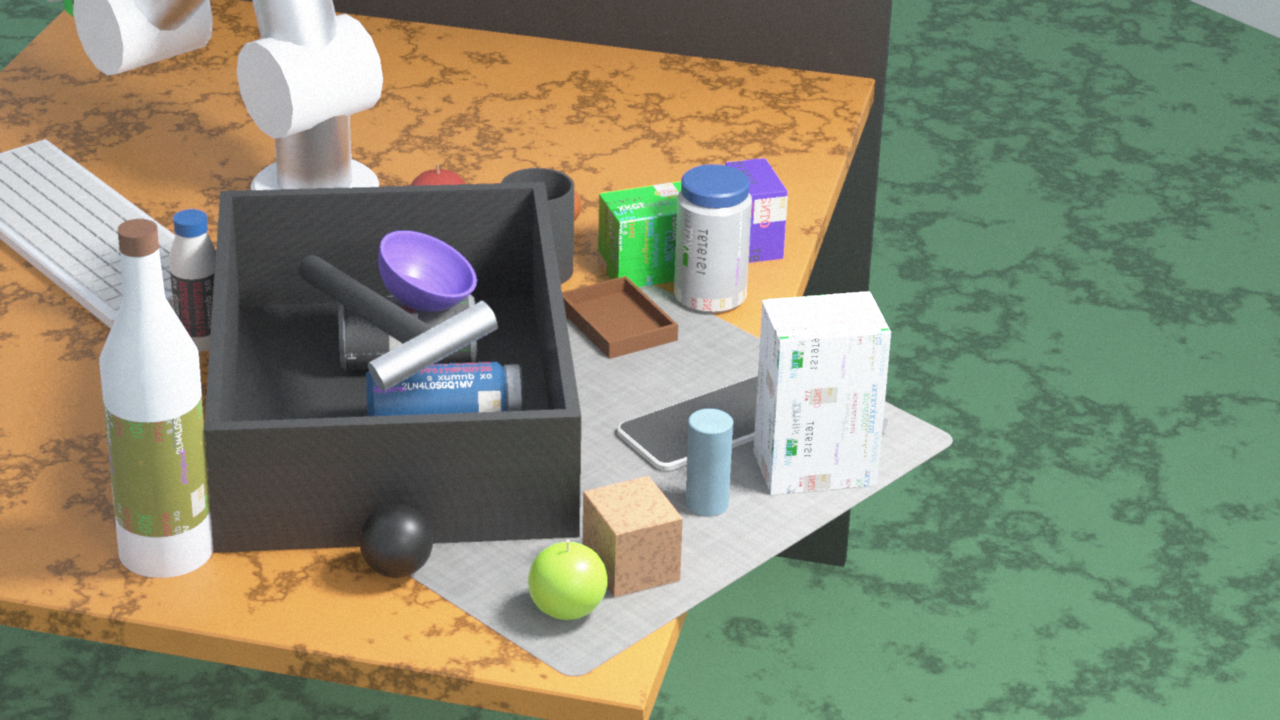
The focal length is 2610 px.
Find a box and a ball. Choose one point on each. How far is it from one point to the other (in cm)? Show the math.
Box: pixel (821, 392), depth ~ 217.2 cm
Ball: pixel (396, 541), depth ~ 207.0 cm
Difference in the image plane ~ 36.4 cm
Depth difference = 217.2 - 207.0 = 10.2 cm
Total distance = sqrt(difference in the image plane**2 + depth difference**2) = sqrt(36.4**2 + 10.2**2) = 37.8 cm
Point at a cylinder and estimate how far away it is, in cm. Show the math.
Location: (708, 462)
Opposite edges: (706, 515), (711, 409)
Apparent size = sqrt((711 - 706)**2 + (515 - 409)**2) = 106 px
True size ~ 9.2 cm
Depth = focal length * true size / apparent size = 2610 * 9.2 / 106 = 226.5 cm
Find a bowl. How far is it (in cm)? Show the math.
Location: (424, 271)
Opposite edges: (379, 250), (468, 295)
Apparent size = sqrt((468 - 379)**2 + (295 - 250)**2) = 100 px
True size ~ 8.9 cm
Depth = focal length * true size / apparent size = 2610 * 8.9 / 100 = 232.3 cm
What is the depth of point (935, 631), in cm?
316.3
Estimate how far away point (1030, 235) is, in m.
4.007
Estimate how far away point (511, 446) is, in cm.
210.5
